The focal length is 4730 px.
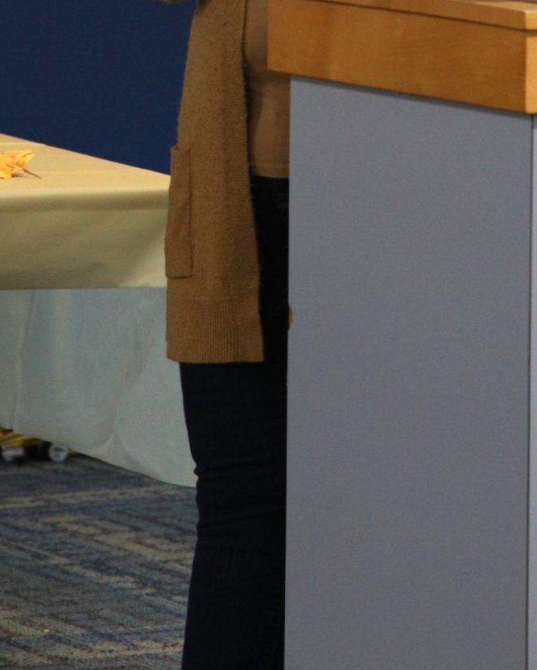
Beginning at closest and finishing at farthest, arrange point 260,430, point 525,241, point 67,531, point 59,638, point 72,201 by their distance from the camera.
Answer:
point 525,241
point 260,430
point 72,201
point 59,638
point 67,531

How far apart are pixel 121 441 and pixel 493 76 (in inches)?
148

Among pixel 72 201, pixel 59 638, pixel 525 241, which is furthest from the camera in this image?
pixel 59 638

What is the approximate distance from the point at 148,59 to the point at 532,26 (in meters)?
6.44

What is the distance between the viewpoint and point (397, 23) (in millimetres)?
3884

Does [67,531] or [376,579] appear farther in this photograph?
[67,531]

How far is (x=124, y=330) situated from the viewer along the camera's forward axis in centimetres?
728

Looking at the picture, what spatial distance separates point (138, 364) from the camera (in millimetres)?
7250

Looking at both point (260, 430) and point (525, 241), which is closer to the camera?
point (525, 241)

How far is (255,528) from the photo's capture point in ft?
15.9

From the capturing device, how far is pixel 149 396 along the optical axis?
721 cm

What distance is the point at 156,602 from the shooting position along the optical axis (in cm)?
768

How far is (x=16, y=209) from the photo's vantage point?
5.89m

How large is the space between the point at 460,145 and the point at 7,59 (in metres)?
6.03

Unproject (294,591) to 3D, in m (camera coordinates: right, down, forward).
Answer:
(0.02, 0.23, 4.25)

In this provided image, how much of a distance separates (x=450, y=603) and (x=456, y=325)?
234 mm

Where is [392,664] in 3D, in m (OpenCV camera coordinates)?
(0.10, 0.28, 4.01)

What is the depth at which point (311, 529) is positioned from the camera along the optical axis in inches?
165

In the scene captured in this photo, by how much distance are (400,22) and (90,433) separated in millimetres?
3602

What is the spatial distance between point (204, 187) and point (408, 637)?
0.84 metres

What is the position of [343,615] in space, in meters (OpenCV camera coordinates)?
(0.07, 0.24, 4.13)

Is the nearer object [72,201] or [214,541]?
[214,541]

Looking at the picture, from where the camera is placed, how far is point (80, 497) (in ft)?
30.1
